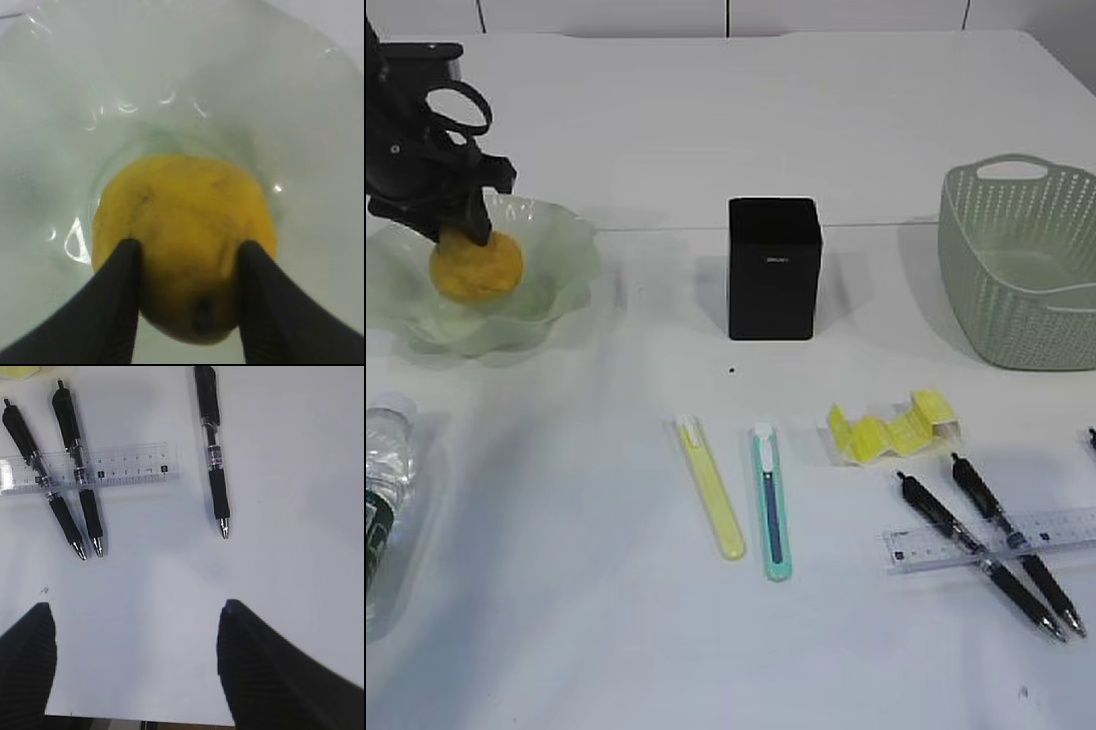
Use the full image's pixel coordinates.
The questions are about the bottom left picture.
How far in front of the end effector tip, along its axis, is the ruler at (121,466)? Estimated 192 mm.
